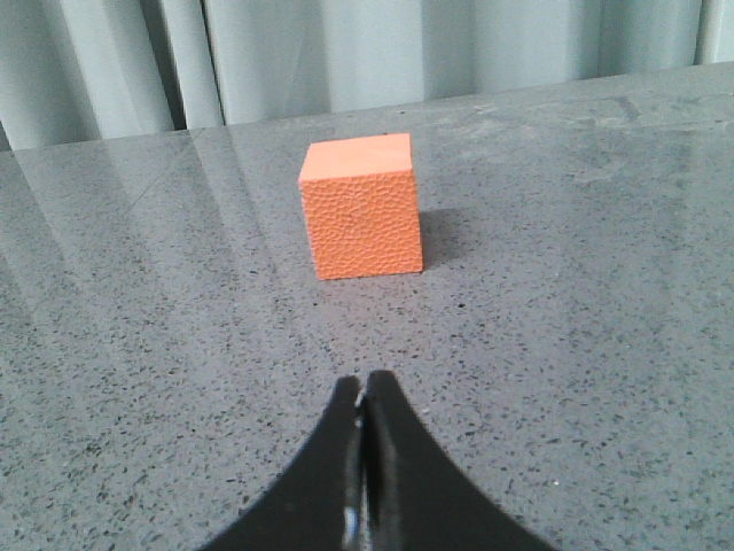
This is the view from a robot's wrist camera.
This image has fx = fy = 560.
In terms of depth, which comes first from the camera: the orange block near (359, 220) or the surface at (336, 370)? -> the surface at (336, 370)
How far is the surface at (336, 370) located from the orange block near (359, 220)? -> approx. 8.5 centimetres
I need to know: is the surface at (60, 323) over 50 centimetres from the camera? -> nope
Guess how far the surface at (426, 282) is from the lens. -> approx. 29.8 centimetres
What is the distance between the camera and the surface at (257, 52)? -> approx. 61.4 centimetres
